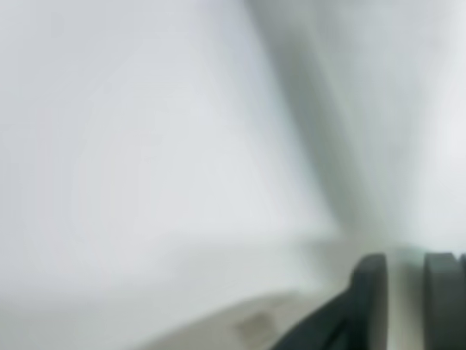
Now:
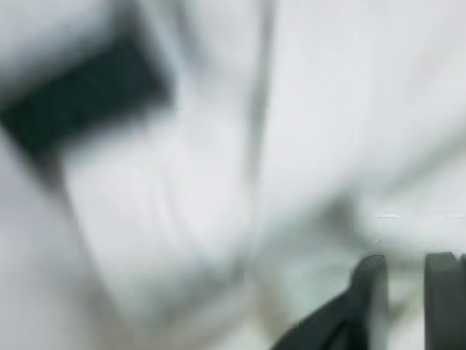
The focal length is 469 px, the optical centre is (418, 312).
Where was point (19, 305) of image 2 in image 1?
[41, 333]
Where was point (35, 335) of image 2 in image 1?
out of view
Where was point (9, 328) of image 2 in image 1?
out of view
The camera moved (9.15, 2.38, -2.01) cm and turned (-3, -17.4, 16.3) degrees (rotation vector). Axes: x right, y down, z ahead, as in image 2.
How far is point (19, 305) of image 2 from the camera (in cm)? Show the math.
In image 1: (41, 333)
Lens distortion: too large to triangulate
Depth ~ 17.1 cm
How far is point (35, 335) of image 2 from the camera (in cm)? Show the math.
In image 1: out of view, so can't triangulate
Depth ~ 17.2 cm
